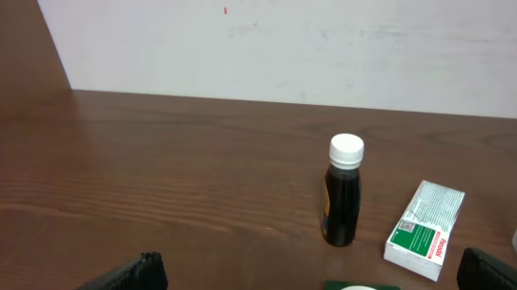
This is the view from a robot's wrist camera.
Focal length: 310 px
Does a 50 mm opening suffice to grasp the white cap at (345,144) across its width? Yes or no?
Yes.

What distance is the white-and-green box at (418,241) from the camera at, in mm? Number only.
287

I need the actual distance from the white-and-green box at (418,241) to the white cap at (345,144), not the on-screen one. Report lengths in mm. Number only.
116

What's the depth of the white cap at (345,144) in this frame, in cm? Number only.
26.7

